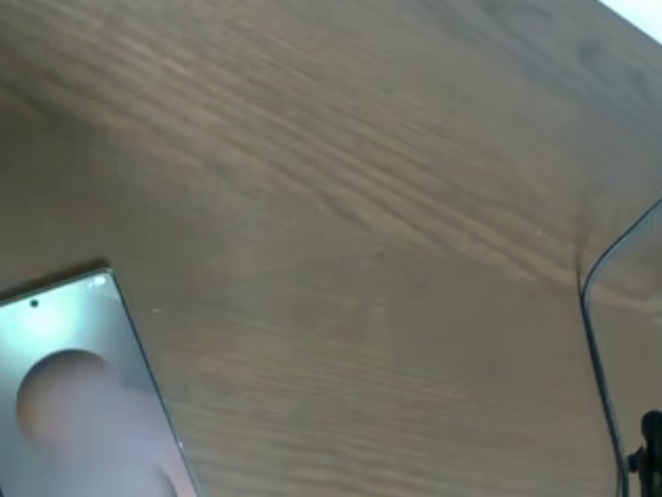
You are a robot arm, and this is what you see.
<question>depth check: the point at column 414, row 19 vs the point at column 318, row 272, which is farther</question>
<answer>point at column 414, row 19</answer>
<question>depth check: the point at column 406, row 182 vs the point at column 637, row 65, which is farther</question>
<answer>point at column 637, row 65</answer>
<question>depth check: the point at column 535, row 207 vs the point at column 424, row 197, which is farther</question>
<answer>point at column 535, row 207</answer>
